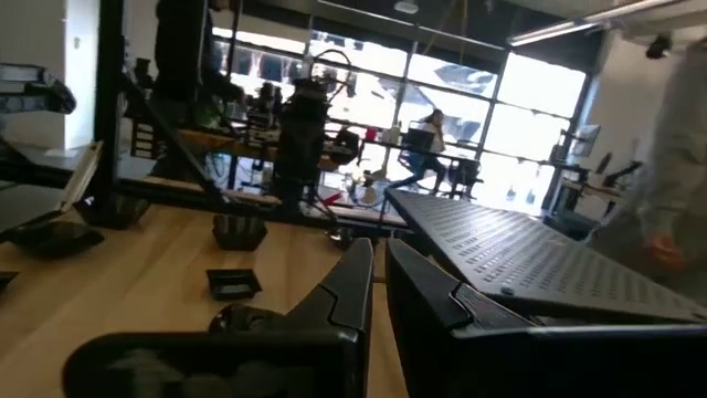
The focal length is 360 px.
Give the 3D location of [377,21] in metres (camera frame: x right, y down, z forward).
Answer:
(0.284, -1.974, 4.031)

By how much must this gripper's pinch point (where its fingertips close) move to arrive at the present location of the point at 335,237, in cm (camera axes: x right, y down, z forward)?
(-4.3, 5.8, 60.0)

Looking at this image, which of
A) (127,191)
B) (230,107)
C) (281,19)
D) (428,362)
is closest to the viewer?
(428,362)

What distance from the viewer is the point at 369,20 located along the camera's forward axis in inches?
158.47

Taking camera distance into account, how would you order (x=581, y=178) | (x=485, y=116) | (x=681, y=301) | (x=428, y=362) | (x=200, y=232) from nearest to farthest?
1. (x=428, y=362)
2. (x=681, y=301)
3. (x=200, y=232)
4. (x=581, y=178)
5. (x=485, y=116)

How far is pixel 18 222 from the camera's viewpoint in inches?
20.74

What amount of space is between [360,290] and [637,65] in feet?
16.38

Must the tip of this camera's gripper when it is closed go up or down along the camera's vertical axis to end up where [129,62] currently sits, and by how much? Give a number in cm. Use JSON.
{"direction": "up", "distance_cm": 27.2}

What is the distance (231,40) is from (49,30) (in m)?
1.48

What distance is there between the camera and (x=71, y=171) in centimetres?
72.2

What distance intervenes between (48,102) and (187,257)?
58.4cm

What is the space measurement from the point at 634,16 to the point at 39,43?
17.948 feet

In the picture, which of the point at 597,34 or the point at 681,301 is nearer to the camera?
the point at 681,301

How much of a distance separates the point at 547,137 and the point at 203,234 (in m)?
4.59

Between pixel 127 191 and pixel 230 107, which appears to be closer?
pixel 127 191

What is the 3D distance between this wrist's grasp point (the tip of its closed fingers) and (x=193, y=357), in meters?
0.08

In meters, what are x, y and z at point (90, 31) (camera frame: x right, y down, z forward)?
(-2.408, -1.527, 3.281)

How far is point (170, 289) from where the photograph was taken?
442 mm

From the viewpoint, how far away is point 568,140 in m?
4.21

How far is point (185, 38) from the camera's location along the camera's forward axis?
5.774 feet

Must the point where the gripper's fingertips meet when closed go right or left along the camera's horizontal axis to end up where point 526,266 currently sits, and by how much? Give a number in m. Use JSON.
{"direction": "right", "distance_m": 0.144}

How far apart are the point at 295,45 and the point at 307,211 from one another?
3.74 meters

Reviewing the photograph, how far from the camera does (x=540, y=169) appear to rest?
14.043ft

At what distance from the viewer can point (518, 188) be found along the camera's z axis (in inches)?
171.25

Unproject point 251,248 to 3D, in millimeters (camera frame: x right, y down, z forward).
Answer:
(-166, 83, 596)

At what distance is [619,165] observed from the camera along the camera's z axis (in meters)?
3.58

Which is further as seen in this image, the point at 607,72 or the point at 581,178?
the point at 607,72
